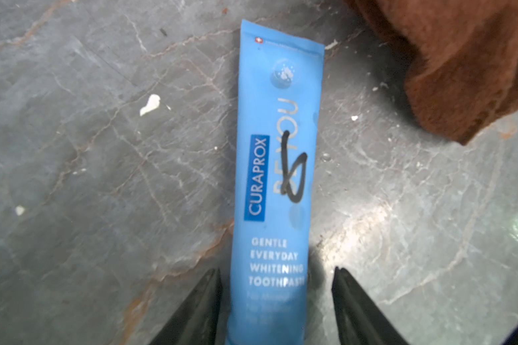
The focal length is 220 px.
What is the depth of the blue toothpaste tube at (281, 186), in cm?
9.0
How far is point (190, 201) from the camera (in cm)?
10.3
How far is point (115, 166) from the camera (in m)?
0.100
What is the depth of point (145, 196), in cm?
10.0
